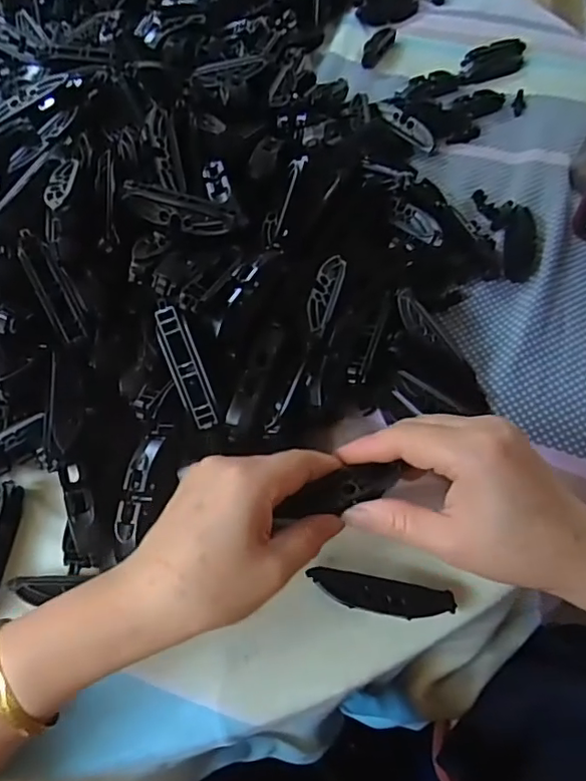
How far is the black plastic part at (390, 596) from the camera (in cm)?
31.8
